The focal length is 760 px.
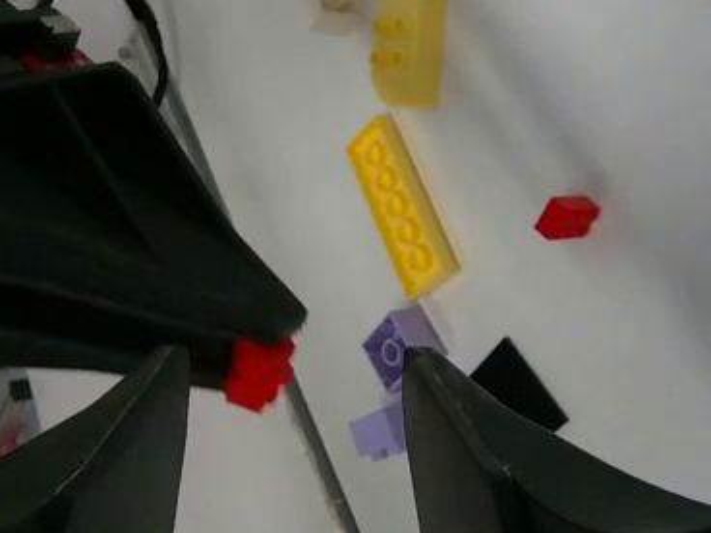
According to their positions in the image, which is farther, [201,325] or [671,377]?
[671,377]

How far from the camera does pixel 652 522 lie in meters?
0.066

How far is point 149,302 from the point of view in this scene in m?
0.163

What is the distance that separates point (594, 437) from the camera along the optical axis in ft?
1.089

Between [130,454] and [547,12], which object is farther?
[547,12]

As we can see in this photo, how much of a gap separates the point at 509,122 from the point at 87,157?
230 mm

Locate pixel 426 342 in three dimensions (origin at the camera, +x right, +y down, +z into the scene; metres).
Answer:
(0.035, 0.038, 0.388)

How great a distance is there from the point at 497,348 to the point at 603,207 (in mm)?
85

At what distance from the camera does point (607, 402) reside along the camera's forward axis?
0.326 meters

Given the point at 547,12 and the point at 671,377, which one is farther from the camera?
the point at 547,12

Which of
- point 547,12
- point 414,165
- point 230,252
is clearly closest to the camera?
point 230,252

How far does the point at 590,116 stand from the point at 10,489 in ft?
0.953

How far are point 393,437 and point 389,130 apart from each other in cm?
15.9

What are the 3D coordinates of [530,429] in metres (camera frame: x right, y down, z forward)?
(0.023, 0.022, 0.102)

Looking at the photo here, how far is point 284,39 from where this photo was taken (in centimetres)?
48.2

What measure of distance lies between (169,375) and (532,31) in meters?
0.268

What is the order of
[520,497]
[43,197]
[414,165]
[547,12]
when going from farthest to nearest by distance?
[414,165] → [547,12] → [43,197] → [520,497]

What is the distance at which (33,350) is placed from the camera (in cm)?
16.9

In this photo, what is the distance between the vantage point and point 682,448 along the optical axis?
30.2cm

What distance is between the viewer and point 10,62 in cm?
16.9

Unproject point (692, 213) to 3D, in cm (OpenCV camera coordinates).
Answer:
(12.6, -2.0, 29.2)

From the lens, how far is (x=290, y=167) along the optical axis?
0.486 meters

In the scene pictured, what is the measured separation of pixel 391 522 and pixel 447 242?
16.8cm
